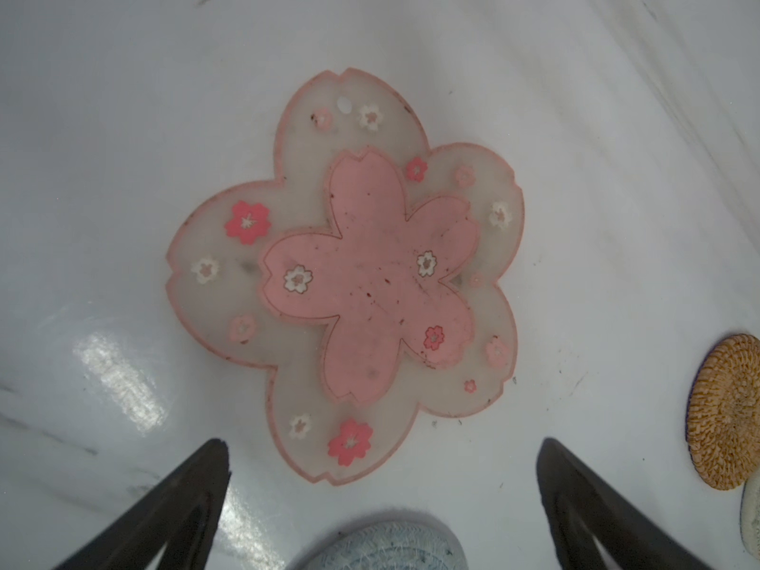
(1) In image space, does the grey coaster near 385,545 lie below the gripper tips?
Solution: yep
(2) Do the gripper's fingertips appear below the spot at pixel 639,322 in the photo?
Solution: yep
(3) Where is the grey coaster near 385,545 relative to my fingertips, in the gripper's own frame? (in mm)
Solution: right by 2, down by 76, forward by 16
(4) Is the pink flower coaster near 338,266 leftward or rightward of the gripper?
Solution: left
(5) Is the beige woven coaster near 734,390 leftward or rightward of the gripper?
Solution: right
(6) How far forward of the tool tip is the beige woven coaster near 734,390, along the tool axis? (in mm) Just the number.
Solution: 109
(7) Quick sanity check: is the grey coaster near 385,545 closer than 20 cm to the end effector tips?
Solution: yep
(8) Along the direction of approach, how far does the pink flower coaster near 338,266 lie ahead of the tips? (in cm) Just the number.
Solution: 6.0
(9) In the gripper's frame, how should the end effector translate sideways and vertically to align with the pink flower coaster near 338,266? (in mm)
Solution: left by 17, up by 32
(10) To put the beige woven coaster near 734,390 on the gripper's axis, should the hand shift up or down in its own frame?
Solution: down
